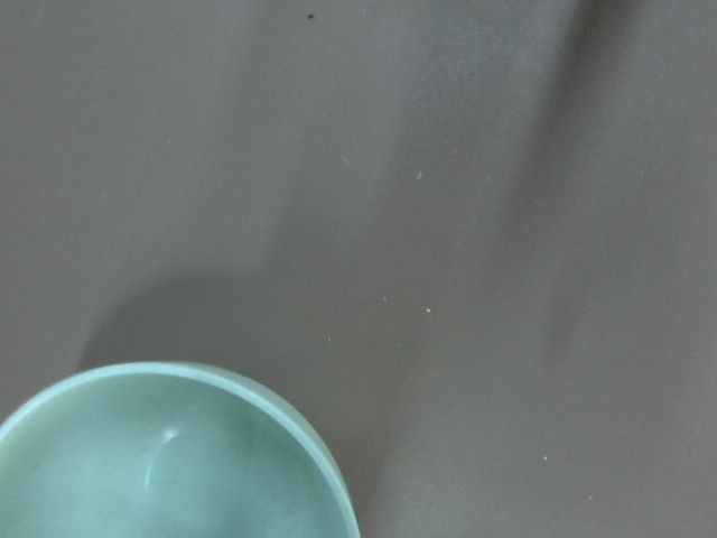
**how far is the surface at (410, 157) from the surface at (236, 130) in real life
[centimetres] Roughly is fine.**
7 cm

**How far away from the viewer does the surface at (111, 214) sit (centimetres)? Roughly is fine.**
22 cm

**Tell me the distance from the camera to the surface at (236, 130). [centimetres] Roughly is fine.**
21 cm

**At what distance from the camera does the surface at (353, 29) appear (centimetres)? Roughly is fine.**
21 cm

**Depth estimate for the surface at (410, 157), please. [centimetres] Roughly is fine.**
21 cm

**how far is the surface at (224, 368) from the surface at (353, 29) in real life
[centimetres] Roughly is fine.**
15 cm

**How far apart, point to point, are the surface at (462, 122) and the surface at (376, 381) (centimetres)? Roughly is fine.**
11 cm

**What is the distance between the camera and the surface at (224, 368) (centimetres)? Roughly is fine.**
22 cm

